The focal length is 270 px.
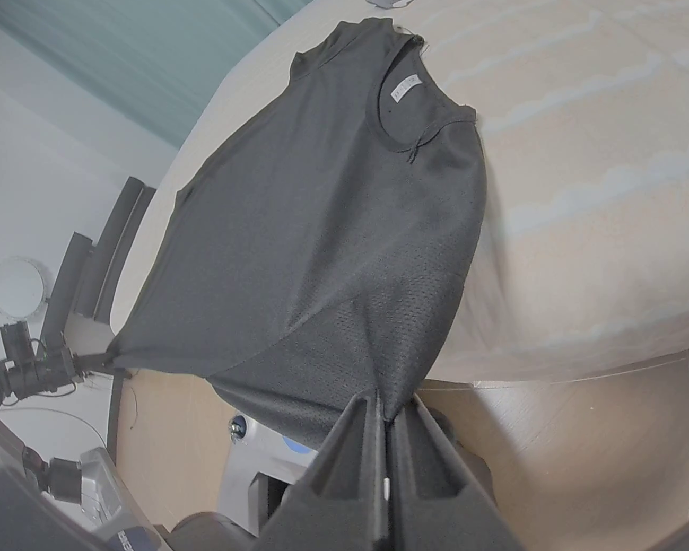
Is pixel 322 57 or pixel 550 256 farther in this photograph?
pixel 322 57

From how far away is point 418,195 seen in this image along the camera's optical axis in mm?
158

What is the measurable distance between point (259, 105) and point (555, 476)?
87.9 centimetres

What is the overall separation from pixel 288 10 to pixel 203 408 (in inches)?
80.83

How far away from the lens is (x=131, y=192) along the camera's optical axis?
1953mm

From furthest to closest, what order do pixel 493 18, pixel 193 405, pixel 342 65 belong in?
pixel 193 405 → pixel 342 65 → pixel 493 18

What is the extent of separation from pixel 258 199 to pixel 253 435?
371 millimetres

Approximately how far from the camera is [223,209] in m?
0.374

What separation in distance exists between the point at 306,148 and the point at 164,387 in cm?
165.0

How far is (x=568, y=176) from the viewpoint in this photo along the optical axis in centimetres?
11.1

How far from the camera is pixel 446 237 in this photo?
12.2cm

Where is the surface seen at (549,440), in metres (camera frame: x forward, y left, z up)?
(0.352, -0.336, -0.292)

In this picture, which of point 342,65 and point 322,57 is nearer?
point 342,65

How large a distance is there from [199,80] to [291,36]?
145.8 cm

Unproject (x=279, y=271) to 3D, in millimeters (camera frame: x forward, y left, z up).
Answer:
(235, 56, 3)

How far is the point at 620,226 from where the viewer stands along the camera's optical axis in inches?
3.54

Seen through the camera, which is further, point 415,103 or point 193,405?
point 193,405

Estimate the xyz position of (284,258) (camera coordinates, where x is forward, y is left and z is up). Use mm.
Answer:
(237, 52, 14)

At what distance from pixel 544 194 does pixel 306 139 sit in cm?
25.1

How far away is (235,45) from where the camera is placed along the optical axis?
135.4cm

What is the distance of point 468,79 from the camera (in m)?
0.177

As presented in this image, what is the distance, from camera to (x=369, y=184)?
0.195m

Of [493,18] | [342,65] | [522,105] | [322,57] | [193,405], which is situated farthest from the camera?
[193,405]
